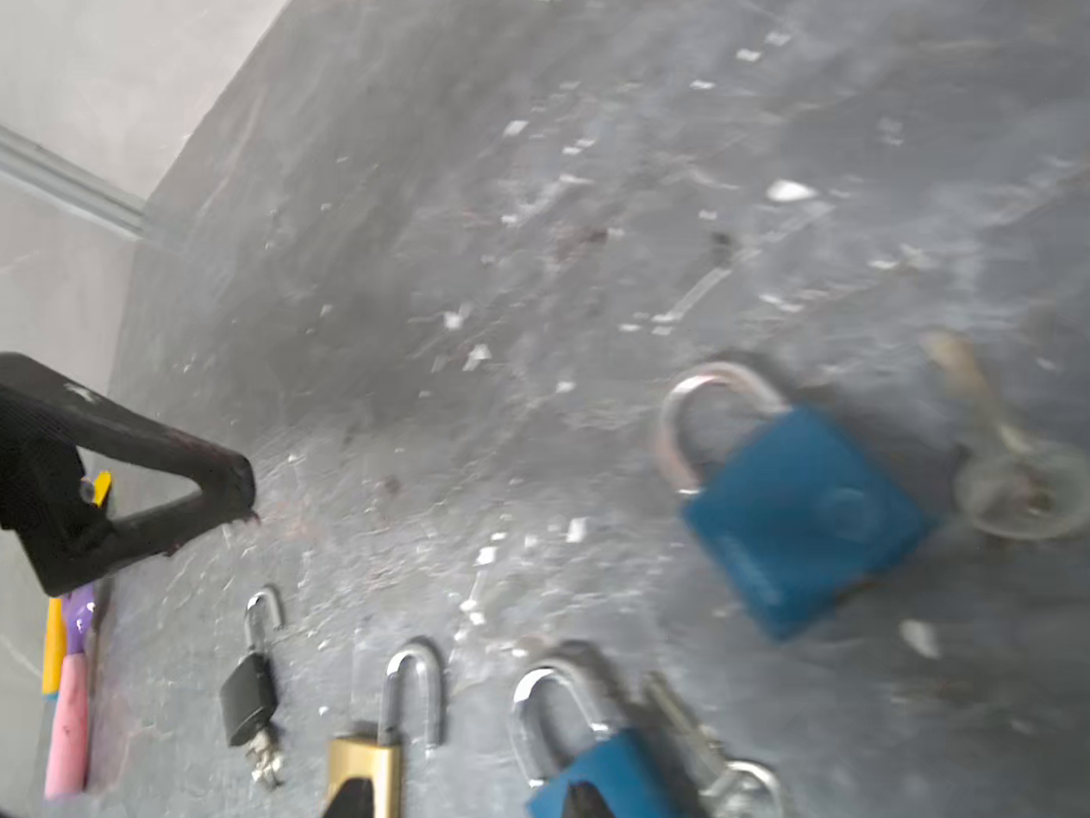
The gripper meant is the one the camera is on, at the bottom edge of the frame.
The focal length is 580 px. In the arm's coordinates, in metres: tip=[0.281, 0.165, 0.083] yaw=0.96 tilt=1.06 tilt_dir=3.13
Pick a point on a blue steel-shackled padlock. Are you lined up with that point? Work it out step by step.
Blue steel-shackled padlock: at (796, 512)
Where the gripper would land if lowered straight down: (669, 766)
Gap right in the image ≈ 0.042 m
Gap up in the image ≈ 0.049 m
Image right, in the arm's axes = (cos(yaw), sin(yaw)) = (cos(0.96), sin(0.96)) = (0.574, 0.819)
Image up, in the arm's axes = (-sin(yaw), cos(yaw)) = (-0.819, 0.574)
Move = gap right · image right + gap up · image up = 0.042 · (0.574, 0.819) + 0.049 · (-0.819, 0.574) = (-0.016, 0.063) m
Target = tip + move = (0.281, 0.165) + (-0.016, 0.063) = (0.265, 0.228) m
Length of the move = √((-0.016)² + 0.063²) = 0.065 m
Lined up (within 0.02 m)? 0.065 ≥ 0.02, so no
